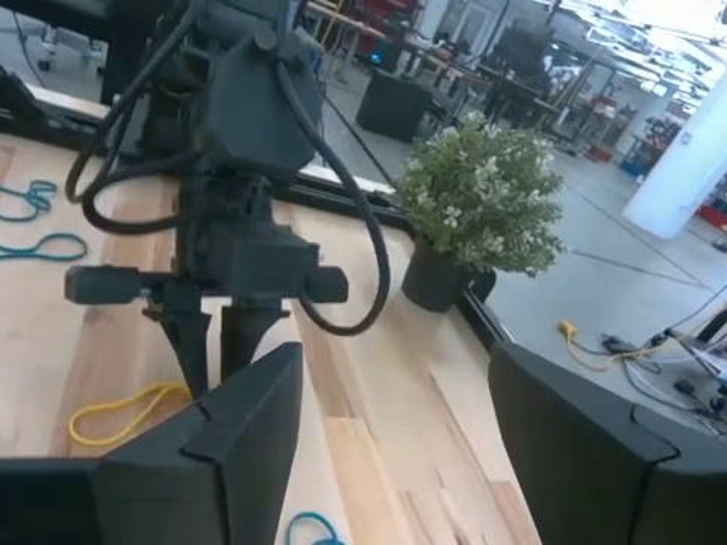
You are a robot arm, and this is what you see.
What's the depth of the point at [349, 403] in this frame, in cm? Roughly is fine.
40 cm.
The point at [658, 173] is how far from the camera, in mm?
4745 mm.
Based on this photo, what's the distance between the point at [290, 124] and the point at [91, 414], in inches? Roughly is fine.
9 in.
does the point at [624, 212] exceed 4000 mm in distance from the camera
Yes.
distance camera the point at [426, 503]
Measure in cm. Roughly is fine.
35 cm.
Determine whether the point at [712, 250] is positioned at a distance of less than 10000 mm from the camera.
Yes.
